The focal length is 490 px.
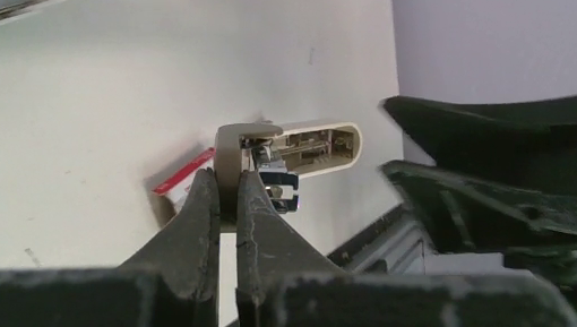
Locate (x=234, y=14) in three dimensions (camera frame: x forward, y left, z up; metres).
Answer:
(0.399, 0.045, 0.125)

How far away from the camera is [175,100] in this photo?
337mm

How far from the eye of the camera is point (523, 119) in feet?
0.985

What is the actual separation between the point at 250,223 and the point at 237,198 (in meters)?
0.019

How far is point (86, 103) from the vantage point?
0.270 m

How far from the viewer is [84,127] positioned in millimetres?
269

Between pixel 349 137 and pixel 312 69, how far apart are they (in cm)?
30.4

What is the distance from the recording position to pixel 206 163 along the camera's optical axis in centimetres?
34.4

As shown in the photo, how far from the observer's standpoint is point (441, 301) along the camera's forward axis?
0.035 metres

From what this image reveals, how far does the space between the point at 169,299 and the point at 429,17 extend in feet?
2.739

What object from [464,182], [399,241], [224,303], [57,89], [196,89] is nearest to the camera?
[224,303]

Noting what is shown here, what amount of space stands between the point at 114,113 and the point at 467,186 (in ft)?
0.678

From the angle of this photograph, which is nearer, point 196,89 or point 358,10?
point 196,89

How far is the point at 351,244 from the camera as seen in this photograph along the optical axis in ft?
1.995

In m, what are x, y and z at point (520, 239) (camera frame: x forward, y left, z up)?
(0.292, -0.130, -0.042)

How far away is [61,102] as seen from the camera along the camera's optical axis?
0.255 metres

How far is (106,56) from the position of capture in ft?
0.926

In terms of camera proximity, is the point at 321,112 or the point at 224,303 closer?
the point at 224,303

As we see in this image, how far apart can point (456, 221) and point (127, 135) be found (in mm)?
204

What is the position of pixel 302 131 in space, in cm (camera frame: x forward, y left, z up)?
(21.7, -0.6, 1.4)

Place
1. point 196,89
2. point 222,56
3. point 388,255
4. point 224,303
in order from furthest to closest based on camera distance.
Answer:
point 388,255 > point 222,56 > point 196,89 > point 224,303

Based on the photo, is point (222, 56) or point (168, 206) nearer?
point (168, 206)

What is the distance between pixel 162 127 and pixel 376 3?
0.490 m
